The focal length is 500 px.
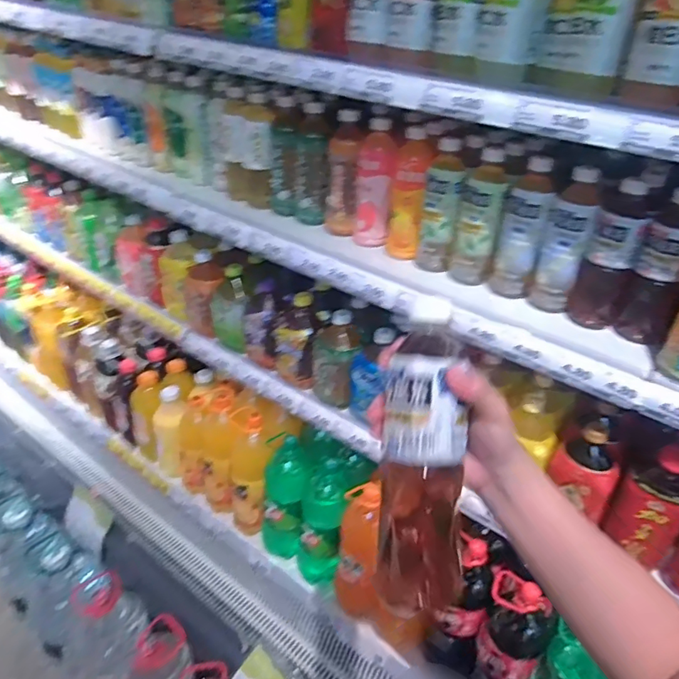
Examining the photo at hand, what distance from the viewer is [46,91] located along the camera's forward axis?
133.3 cm

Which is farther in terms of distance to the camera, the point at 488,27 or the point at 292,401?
the point at 292,401

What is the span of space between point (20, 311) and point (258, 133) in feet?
3.395

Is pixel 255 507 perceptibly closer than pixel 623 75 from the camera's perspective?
No

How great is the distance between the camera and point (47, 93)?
133.0 cm

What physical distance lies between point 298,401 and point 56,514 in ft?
2.901

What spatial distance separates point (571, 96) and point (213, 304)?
0.812 metres

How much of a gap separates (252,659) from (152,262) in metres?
0.882

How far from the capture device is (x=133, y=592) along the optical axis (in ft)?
4.165

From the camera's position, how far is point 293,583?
1132 millimetres

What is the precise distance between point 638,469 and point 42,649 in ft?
4.647

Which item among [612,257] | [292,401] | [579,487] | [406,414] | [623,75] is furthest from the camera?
[292,401]

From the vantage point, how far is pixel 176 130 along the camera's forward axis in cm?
107.7

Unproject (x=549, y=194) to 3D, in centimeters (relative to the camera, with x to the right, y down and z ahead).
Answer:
(29.0, -20.1, 66.2)

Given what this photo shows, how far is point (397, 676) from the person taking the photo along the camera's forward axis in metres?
0.997

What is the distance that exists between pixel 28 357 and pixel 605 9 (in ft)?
5.756

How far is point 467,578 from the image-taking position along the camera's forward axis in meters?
0.883

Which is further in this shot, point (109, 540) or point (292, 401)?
point (109, 540)

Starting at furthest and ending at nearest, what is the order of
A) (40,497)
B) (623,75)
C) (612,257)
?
(40,497), (612,257), (623,75)

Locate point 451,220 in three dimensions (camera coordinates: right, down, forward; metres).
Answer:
(0.179, -0.190, 0.774)

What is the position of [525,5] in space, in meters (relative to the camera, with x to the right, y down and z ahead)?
(0.216, -0.386, 0.549)

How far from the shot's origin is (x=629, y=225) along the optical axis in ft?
1.991

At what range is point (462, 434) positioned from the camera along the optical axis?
1.127 feet
